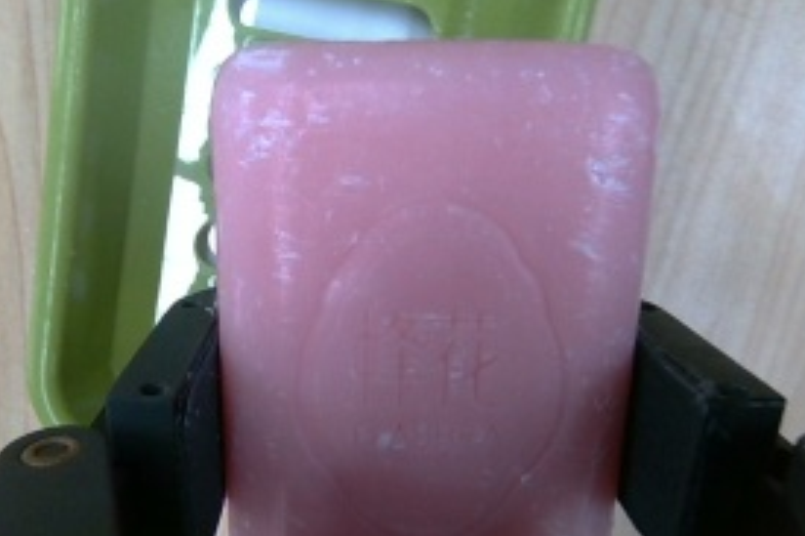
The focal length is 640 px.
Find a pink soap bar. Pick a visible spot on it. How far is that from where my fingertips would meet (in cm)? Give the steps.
Where the fingertips would meet: at (402, 336), depth ≈ 11.2 cm
Pink soap bar: at (434, 165), depth ≈ 6.4 cm
Ahead = object depth − fingertip depth = 6.4 − 11.2 = -4.8 cm
Right of the fingertips ≈ -0.1 cm
Down from the fingertips ≈ -1.8 cm
Total distance = √(ahead² + right² + down²) = √((-4.8)² + (-0.1)² + (-1.8)²) = 5.1 cm
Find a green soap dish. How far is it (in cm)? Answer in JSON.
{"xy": [153, 27], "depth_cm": 13.0}
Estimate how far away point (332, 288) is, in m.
0.067
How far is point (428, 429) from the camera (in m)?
0.070
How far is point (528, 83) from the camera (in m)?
0.063
